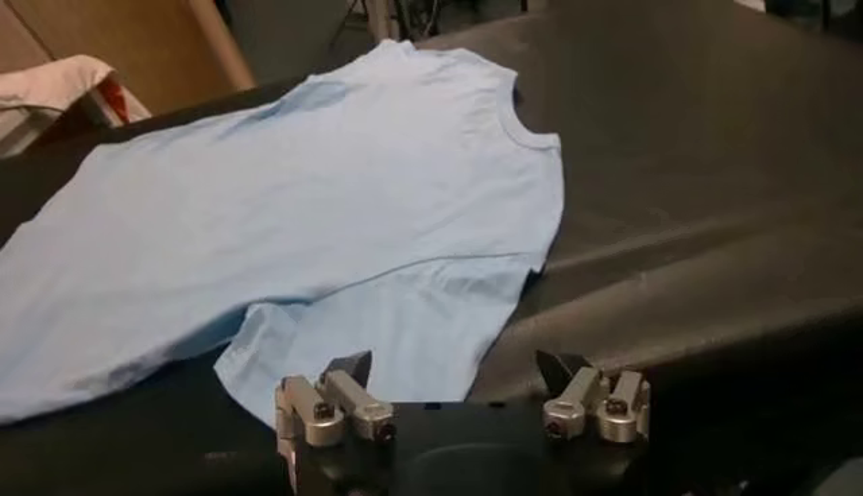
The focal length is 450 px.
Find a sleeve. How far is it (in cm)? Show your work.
Pixel: (393, 324)
Edges: (220, 357), (505, 323)
Apparent span = √((505 − 220)² + (357 − 323)²) = 287 px
Real span ≈ 18.6 cm
Depth = focal length × real span ÷ apparent span = 450 × 18.6 ÷ 287 = 29.2 cm
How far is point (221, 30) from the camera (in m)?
1.411
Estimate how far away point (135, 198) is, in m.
0.489
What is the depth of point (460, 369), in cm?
25.4
